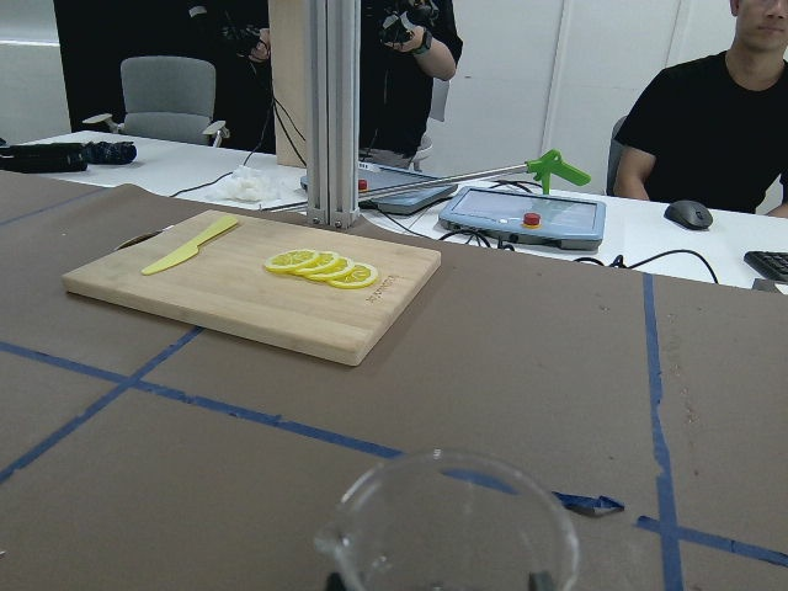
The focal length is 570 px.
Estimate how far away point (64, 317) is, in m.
0.537
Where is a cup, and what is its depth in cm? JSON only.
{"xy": [438, 520], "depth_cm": 33.9}
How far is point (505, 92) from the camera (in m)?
2.445
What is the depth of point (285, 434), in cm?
40.4
